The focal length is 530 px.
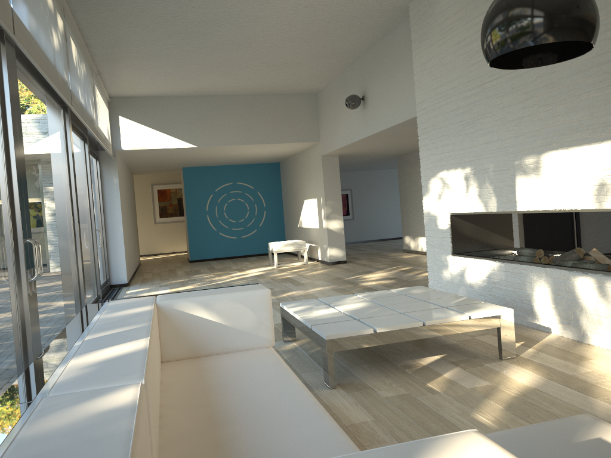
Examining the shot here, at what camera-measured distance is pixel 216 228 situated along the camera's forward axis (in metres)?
12.3

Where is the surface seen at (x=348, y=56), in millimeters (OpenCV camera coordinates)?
(590, -2253, 7211)

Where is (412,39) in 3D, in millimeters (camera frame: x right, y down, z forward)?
(1106, -1885, 5462)

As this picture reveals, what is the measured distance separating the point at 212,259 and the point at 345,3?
8041 mm

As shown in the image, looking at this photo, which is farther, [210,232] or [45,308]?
[210,232]

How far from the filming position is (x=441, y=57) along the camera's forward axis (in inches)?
194

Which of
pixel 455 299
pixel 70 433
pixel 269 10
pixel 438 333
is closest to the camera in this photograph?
pixel 70 433

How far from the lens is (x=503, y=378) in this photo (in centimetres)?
293

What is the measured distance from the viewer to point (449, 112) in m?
4.89

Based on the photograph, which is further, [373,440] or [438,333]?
[438,333]

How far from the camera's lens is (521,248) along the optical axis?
4453 mm

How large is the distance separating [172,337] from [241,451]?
3.50 ft

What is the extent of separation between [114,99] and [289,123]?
289 centimetres

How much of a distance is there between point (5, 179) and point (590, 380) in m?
3.27

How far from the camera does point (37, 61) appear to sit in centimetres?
348

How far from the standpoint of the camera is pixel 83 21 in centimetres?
524

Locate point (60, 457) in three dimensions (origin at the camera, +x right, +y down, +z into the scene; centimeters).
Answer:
(-39, 38, 85)

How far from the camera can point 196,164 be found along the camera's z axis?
38.6ft

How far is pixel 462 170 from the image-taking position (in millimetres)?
4735

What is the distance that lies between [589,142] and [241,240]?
32.0ft

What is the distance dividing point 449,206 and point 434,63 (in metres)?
1.37

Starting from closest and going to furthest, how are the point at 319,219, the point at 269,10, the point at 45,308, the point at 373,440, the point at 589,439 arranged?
the point at 589,439, the point at 373,440, the point at 45,308, the point at 269,10, the point at 319,219

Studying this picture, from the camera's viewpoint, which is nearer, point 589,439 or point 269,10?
point 589,439
